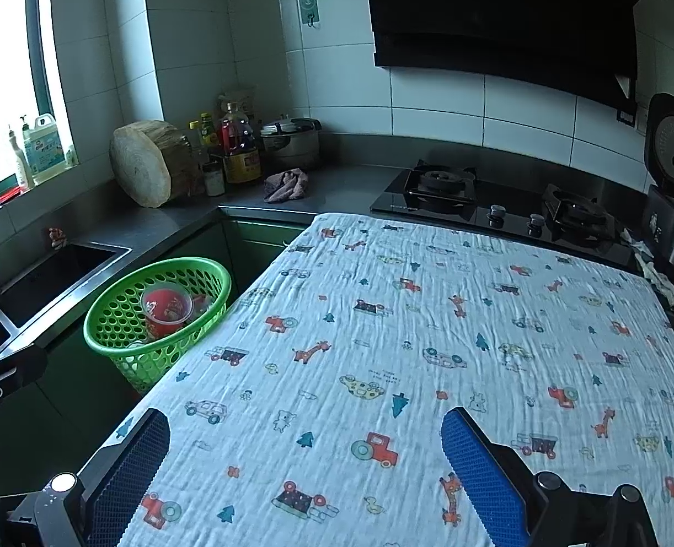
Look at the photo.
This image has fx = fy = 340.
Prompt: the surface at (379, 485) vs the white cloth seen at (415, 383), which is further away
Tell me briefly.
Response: the white cloth seen at (415, 383)

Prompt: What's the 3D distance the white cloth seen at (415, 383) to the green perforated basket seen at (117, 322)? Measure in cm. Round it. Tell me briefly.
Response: approx 54 centimetres

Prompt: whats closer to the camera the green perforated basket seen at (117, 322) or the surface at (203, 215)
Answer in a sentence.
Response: The green perforated basket seen at (117, 322) is in front.

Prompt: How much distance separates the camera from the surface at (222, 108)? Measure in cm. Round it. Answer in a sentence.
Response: I'd say 119 centimetres.

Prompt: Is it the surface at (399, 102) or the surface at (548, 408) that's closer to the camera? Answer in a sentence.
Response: The nearer one is the surface at (548, 408).

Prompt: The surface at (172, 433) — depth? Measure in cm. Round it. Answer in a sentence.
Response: It's roughly 30 centimetres from the lens.

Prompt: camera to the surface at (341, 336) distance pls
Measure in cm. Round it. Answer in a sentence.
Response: The depth is 43 centimetres.

